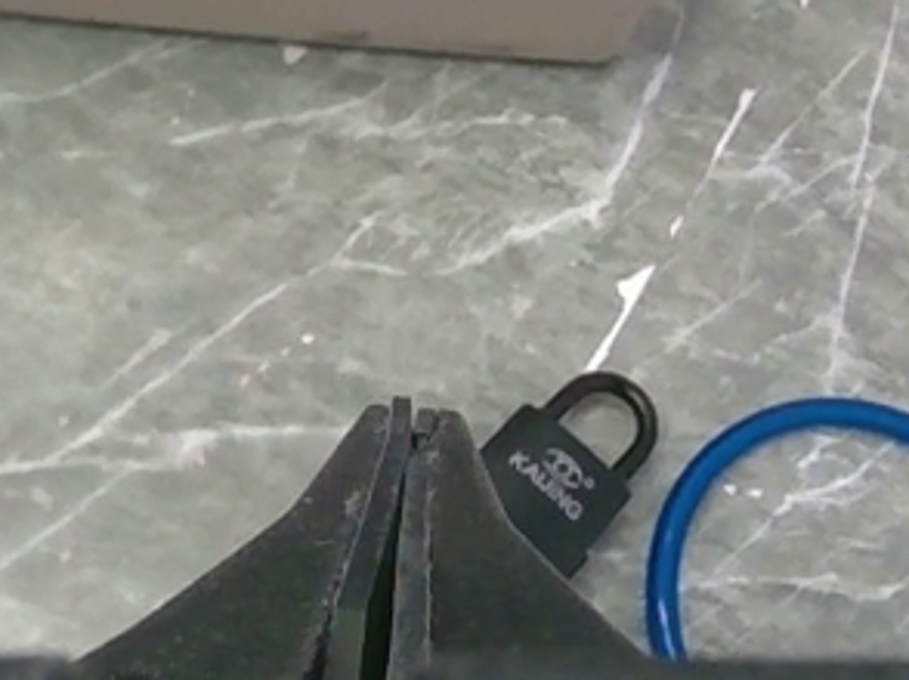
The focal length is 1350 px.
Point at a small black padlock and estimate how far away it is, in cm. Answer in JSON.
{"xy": [558, 486], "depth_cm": 48.2}
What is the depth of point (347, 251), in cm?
54.1
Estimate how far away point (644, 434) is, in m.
0.515
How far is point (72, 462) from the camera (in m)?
0.482
